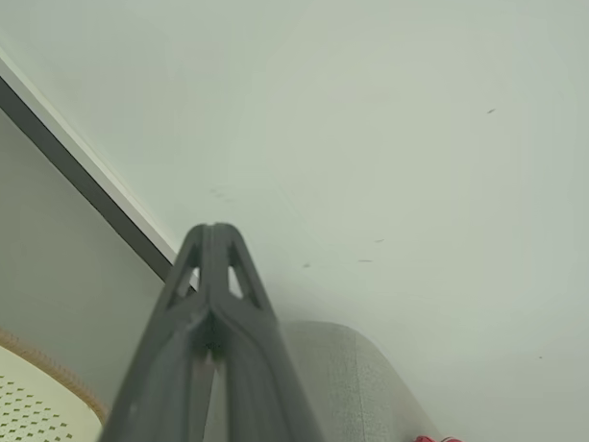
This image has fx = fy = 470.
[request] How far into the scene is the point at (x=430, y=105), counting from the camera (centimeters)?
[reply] 62.8
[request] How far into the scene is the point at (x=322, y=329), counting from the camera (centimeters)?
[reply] 72.0
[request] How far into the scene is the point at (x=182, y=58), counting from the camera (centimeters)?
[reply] 57.3
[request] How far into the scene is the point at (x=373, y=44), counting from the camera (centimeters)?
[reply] 57.7
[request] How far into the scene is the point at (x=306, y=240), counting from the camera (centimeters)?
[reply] 76.1
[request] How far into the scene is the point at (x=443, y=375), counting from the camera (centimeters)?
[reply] 97.3
